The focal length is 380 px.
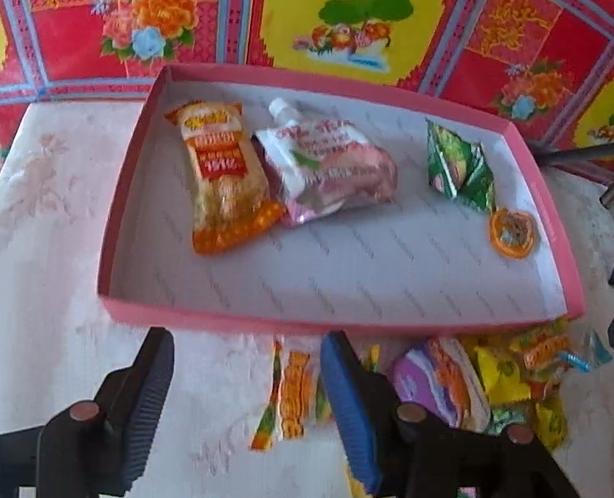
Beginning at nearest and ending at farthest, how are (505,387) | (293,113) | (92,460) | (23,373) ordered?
(92,460), (23,373), (505,387), (293,113)

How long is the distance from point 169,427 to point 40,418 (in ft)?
0.204

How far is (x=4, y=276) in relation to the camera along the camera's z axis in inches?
6.11

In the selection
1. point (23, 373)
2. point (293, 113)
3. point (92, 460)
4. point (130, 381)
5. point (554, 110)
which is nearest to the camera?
point (92, 460)

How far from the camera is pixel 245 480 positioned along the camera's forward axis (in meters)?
0.144

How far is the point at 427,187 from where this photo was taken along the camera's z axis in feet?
0.834

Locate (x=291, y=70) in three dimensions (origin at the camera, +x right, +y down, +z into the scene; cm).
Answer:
(-0.7, -12.2, 24.0)

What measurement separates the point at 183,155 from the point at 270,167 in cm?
5.2

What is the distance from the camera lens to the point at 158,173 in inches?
8.31

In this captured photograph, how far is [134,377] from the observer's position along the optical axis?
3.22 inches

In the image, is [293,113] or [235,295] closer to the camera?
[235,295]

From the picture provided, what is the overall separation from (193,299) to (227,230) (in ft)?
0.129

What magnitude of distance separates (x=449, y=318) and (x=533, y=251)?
105 mm

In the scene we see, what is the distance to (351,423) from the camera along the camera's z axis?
8.7cm

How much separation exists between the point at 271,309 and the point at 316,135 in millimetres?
100

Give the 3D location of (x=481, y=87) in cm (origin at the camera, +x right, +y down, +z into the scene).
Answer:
(14.0, -12.2, 25.5)

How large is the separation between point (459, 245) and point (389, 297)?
0.069m

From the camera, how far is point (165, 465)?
0.453ft

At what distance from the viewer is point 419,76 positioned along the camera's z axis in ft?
0.817

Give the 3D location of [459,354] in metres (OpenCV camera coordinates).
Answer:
(0.080, 0.054, 0.181)

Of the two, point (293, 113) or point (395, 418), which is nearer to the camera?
point (395, 418)

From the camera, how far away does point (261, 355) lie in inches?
6.89

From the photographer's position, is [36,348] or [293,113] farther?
[293,113]
